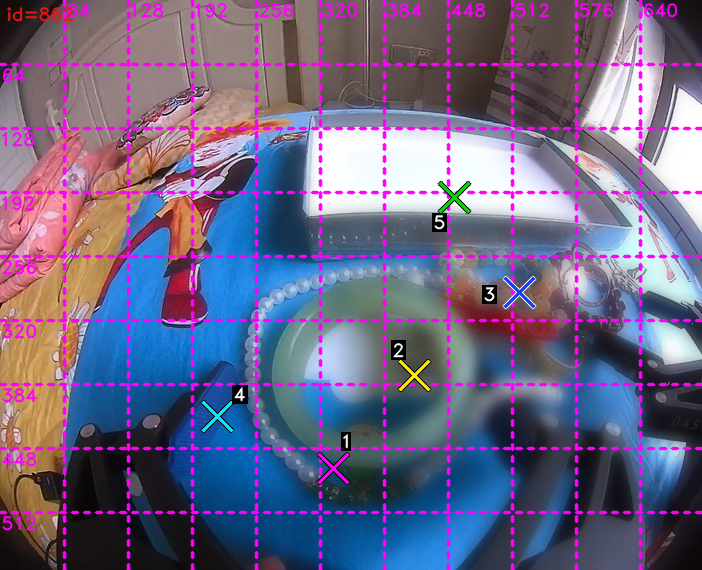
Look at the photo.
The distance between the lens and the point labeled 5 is 18.8 centimetres.
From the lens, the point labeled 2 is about 11.3 centimetres away.
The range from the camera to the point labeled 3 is 11.2 centimetres.
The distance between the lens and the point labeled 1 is 9.0 centimetres.
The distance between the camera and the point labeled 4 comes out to 8.8 centimetres.
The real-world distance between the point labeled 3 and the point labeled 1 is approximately 11.4 centimetres.
